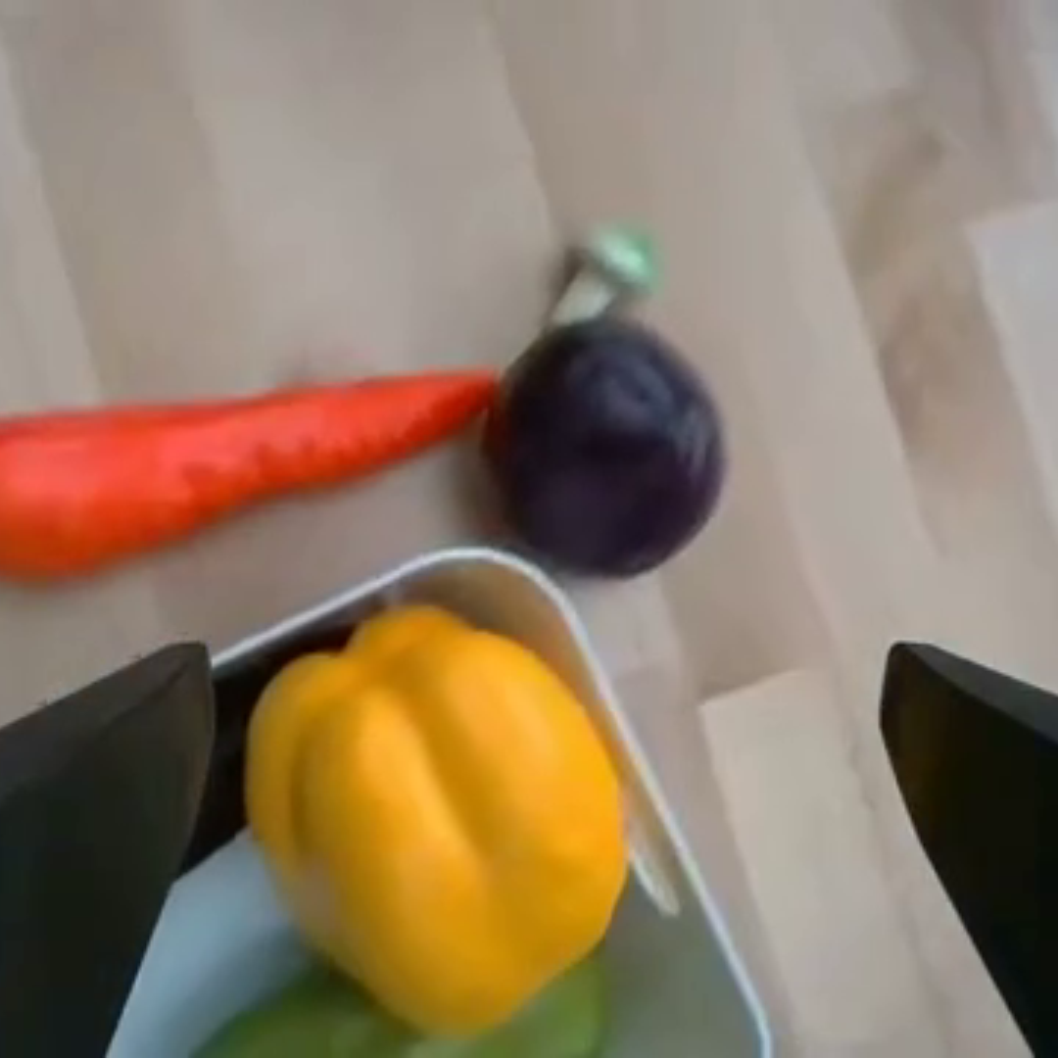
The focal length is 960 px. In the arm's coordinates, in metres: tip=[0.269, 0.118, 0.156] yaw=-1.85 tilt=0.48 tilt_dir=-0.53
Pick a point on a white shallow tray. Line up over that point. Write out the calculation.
White shallow tray: pixel (674, 971)
Spot straight below the gripper: (472, 667)
Gap right in the image: about 0.054 m
Gap up in the image: about -0.074 m
Image right, in the arm's axes = (cos(yaw), sin(yaw)) = (cos(-1.85), sin(-1.85)) = (-0.276, -0.961)
Image up, in the arm's axes = (-sin(yaw), cos(yaw)) = (0.961, -0.276)
Move = gap right * image right + gap up * image up = 0.054 * (-0.276, -0.961) + (-0.074) * (0.961, -0.276) = (-0.086, -0.031) m
New position = tip + move = (0.269, 0.118) + (-0.086, -0.031) = (0.183, 0.087) m
Length of the move = sqrt((-0.086)^2 + (-0.031)^2) = 0.091 m
Lined up before moving (within 0.02 m)? 0.091 >= 0.02, so no
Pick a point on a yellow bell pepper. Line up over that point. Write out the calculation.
Yellow bell pepper: pixel (433, 815)
Spot straight below the gripper: (472, 667)
Gap right in the image: about -0.009 m
Gap up in the image: about -0.027 m
Image right, in the arm's axes = (cos(yaw), sin(yaw)) = (cos(-1.85), sin(-1.85)) = (-0.276, -0.961)
Image up, in the arm's axes = (-sin(yaw), cos(yaw)) = (0.961, -0.276)
Move = gap right * image right + gap up * image up = -0.009 * (-0.276, -0.961) + (-0.027) * (0.961, -0.276) = (-0.023, 0.016) m
New position = tip + move = (0.269, 0.118) + (-0.023, 0.016) = (0.246, 0.134) m
Length of the move = sqrt((-0.023)^2 + 0.016^2) = 0.028 m
Lined up before moving (within 0.02 m)? 0.028 >= 0.02, so no
